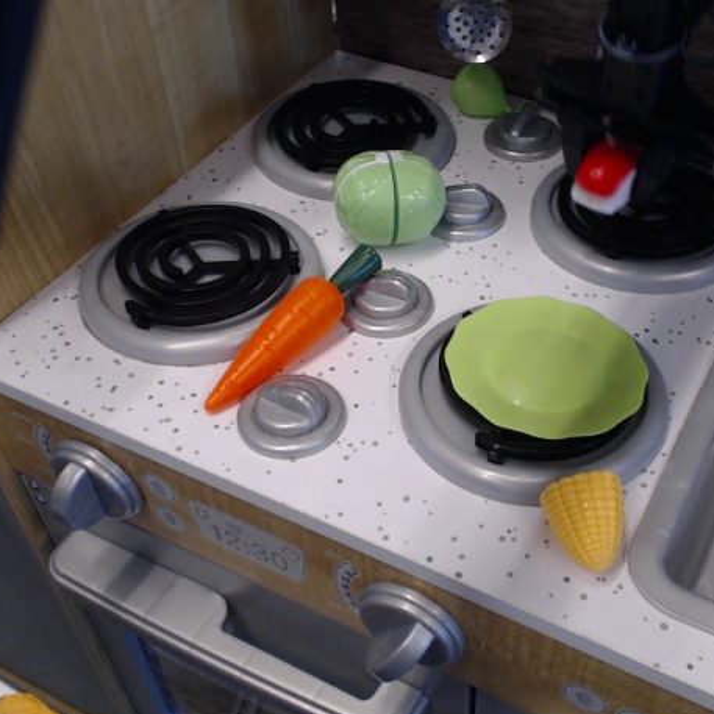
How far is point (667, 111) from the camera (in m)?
0.469
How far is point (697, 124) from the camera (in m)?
0.466
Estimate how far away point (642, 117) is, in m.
0.469
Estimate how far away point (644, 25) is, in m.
0.422
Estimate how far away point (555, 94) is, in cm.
49.9
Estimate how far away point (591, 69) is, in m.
0.482
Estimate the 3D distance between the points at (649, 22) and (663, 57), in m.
0.017
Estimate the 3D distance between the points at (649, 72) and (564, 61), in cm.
5.7
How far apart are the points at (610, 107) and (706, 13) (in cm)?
6.8
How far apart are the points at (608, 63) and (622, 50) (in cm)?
2.2
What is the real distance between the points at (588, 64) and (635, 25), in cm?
5.9
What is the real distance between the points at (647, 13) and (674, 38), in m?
0.022
